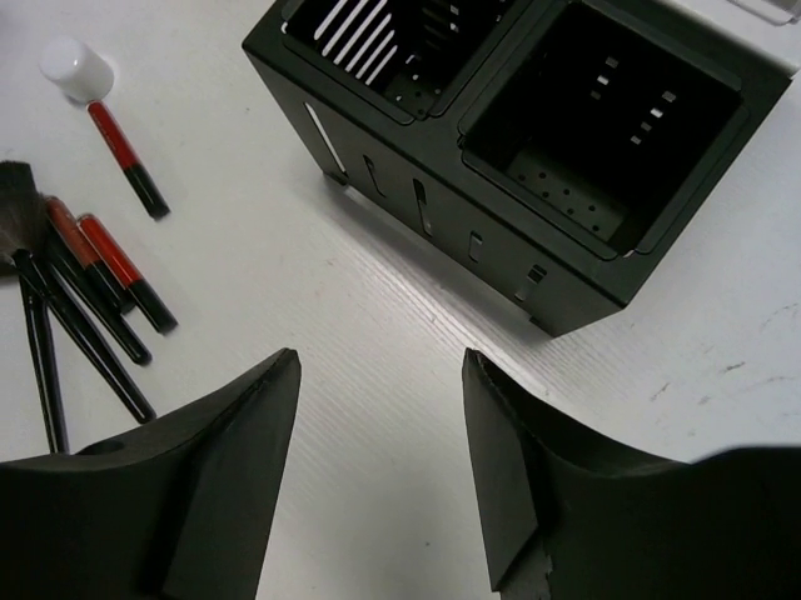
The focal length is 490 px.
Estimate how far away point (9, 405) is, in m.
0.331
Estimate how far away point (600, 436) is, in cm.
8.5
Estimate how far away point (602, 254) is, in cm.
17.2
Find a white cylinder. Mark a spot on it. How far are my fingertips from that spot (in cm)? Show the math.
Where the fingertips would meet: at (380, 361), depth ≈ 14.9 cm
White cylinder: at (70, 63), depth ≈ 33.3 cm
Ahead = object depth − fingertip depth = 33.3 − 14.9 = 18.4 cm
Right of the fingertips ≈ -22.0 cm
Down from the fingertips ≈ -18.4 cm
Total distance = √(ahead² + right² + down²) = √(18.4² + (-22.0)² + (-18.4)²) = 34.1 cm
